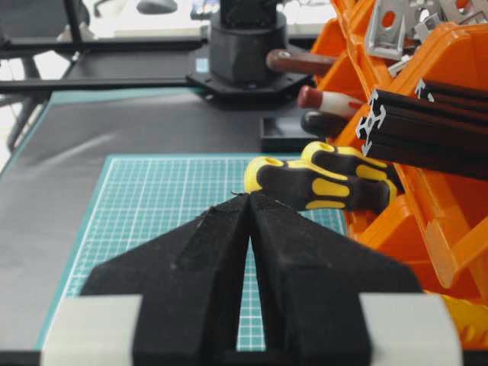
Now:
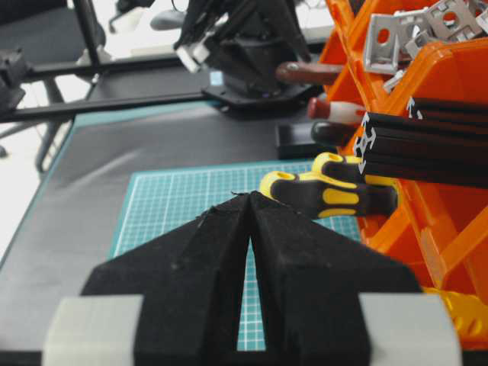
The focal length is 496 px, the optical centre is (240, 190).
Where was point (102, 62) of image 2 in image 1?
[84, 40]
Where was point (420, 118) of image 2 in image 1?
[432, 101]
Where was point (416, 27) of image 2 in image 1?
[425, 10]
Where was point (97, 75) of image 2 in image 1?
[77, 53]
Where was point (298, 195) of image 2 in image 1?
[286, 183]
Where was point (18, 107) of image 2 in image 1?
out of view
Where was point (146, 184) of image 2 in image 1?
[121, 168]
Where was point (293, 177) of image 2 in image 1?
[281, 163]
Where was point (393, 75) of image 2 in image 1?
[397, 60]
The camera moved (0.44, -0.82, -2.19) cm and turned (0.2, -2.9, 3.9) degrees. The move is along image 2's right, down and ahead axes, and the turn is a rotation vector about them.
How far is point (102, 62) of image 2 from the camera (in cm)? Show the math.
In image 1: (84, 40)
Lens distortion: small
With the camera's turn undone = (84, 40) rotated by (-0.2, 2.9, -3.9) degrees = (102, 54)
Shift in y = 54 - 62 = -8 px, too small to triangulate
Depth: about 86.1 cm
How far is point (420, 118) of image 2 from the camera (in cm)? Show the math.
In image 1: (432, 101)
Lens distortion: small
With the camera's turn undone = (432, 101) rotated by (-0.2, 2.9, -3.9) degrees = (455, 87)
Shift in x = 455 - 420 = 35 px
Pixels from centre = 455 - 240 = 215 px
Depth = (focal length * move right - pixels from centre * move ahead) / shift = (496 * 0.44 - 215 * (-2.19)) / 35 = (218.24 - (-470.85)) / 35 = 689.09 / 35 = 19.7 cm
